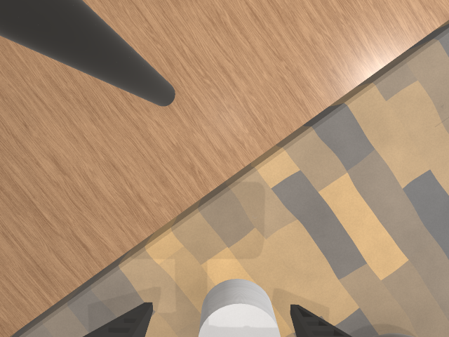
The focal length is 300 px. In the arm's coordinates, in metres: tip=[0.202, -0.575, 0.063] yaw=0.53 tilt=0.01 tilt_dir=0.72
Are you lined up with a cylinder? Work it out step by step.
Cylinder: at (238, 311)
Spot straight below the gripper: (221, 270)
Error right in the image ≈ 0.008 m
Error up in the image ≈ -0.010 m
Image right, in the arm's axes = (cos(yaw), sin(yaw)) = (cos(0.53), sin(0.53)) = (0.863, 0.506)
Image up, in the arm's axes = (-sin(yaw), cos(yaw)) = (-0.506, 0.863)
Move = error right × image right + error up × image up = 0.008 × (0.863, 0.506) + (-0.010) × (-0.506, 0.863) = (0.012, -0.005) m
Target = tip + move = (0.202, -0.575) + (0.012, -0.005) = (0.214, -0.580) m
Distance to move = √(0.012² + (-0.005)²) = 0.013 m
Lined up (within 0.02 m)? 0.013 < 0.02, so yes
